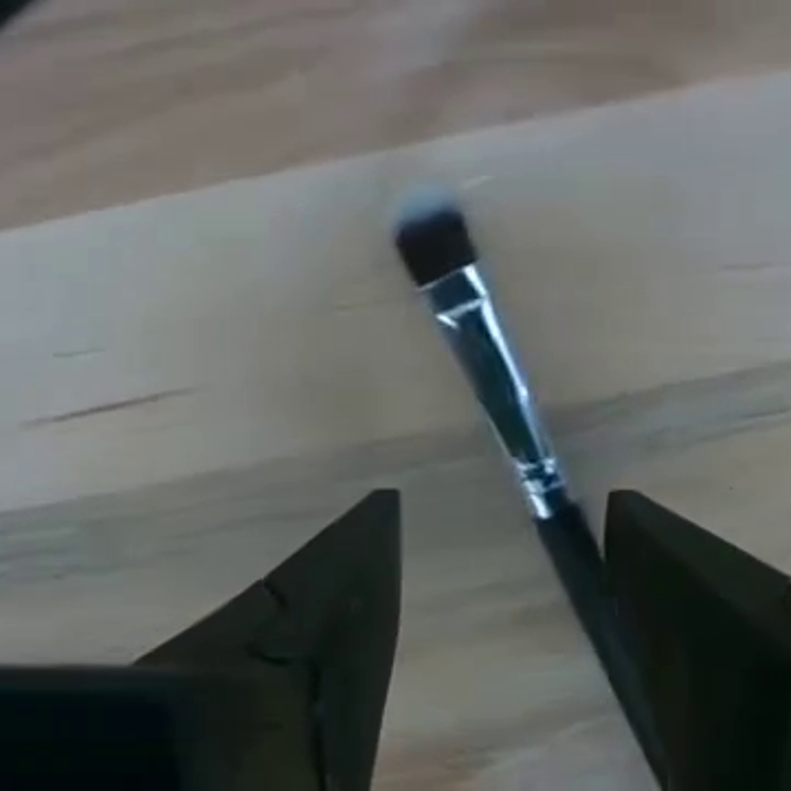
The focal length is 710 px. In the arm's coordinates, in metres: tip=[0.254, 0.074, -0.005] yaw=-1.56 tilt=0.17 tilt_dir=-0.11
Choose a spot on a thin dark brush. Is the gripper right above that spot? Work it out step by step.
Thin dark brush: pixel (493, 385)
Going straight down, the gripper lands at: (503, 503)
Error right in the image ≈ -0.003 m
Error up in the image ≈ 0.021 m
Image right, in the arm's axes = (cos(yaw), sin(yaw)) = (cos(-1.56), sin(-1.56)) = (0.011, -1.000)
Image up, in the arm's axes = (-sin(yaw), cos(yaw)) = (1.000, 0.011)
Move = error right × image right + error up × image up = -0.003 × (0.011, -1.000) + 0.021 × (1.000, 0.011) = (0.021, 0.003) m
Goal = tip + move = (0.254, 0.074) + (0.021, 0.003) = (0.275, 0.077) m
Distance to move = √(0.021² + 0.003²) = 0.021 m
Lined up (within 0.02 m)? 0.021 ≥ 0.02, so no
